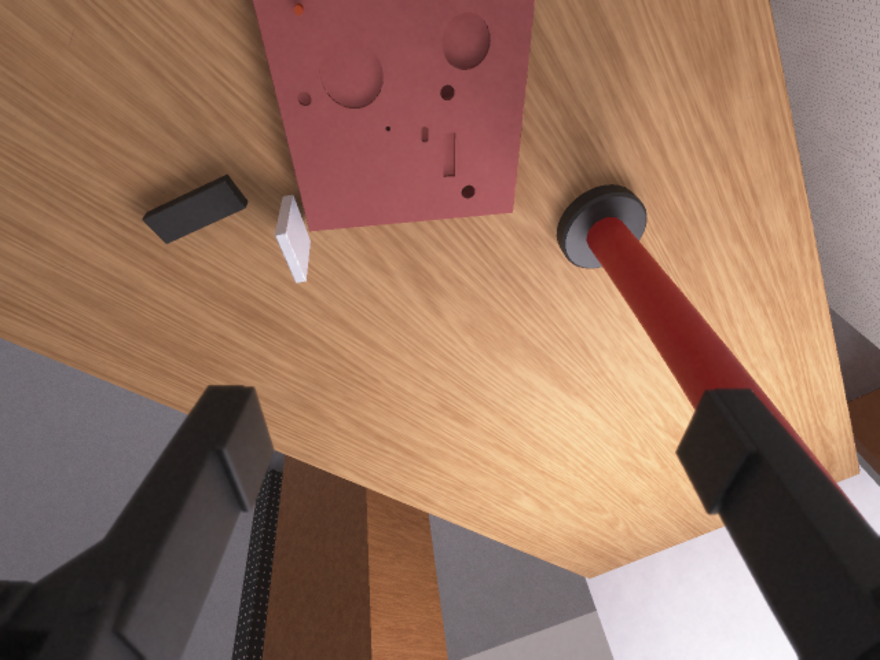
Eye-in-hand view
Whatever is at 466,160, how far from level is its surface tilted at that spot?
0°
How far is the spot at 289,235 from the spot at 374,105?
12 centimeters
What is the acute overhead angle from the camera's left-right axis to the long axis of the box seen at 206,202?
21°
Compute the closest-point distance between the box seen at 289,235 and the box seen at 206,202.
3 centimeters
